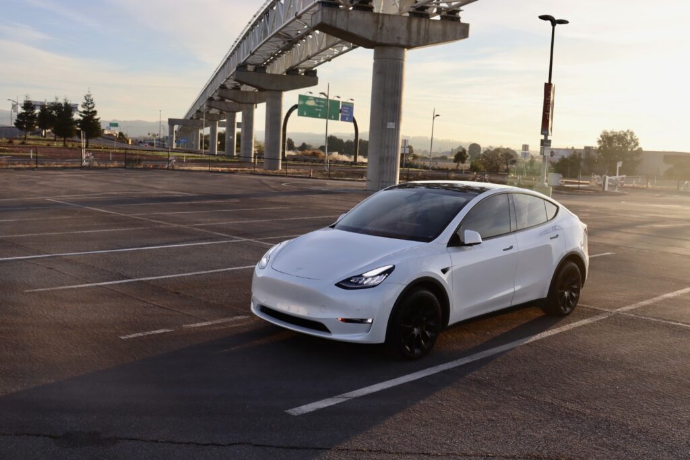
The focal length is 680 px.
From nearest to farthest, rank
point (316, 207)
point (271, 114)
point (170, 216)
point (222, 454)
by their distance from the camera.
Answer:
1. point (222, 454)
2. point (170, 216)
3. point (316, 207)
4. point (271, 114)

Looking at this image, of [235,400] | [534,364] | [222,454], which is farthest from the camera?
[534,364]

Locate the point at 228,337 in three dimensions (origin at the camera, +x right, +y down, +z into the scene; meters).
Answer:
(-1.18, 1.08, 6.90)

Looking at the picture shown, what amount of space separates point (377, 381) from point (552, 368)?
1744 mm

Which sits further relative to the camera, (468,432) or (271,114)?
(271,114)

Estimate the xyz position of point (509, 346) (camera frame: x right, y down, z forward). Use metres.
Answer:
(1.68, 1.19, 6.97)

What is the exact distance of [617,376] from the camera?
6160mm

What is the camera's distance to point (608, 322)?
26.7 feet

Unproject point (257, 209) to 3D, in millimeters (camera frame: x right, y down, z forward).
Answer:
(-2635, -631, 20609)

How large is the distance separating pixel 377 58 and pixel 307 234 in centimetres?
2412

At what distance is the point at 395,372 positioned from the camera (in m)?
6.02

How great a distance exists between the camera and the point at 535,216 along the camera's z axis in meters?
7.89

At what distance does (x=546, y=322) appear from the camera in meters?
8.00

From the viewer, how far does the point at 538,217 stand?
312 inches

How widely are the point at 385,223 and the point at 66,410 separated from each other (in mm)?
3582

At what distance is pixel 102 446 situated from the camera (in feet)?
14.2

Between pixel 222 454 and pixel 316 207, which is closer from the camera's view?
pixel 222 454

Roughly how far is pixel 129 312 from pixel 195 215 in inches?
409

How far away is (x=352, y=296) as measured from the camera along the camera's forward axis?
19.5ft

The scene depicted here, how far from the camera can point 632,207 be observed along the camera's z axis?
30.8 m

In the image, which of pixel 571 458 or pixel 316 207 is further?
pixel 316 207

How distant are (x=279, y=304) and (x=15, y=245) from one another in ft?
25.8

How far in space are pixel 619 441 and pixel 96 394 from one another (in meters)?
3.84
